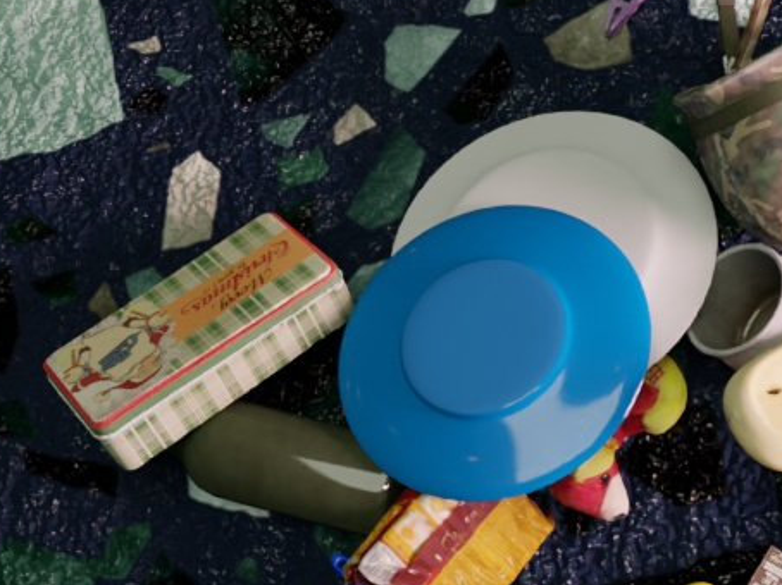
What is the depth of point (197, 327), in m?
1.101
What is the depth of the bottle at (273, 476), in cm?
112.3
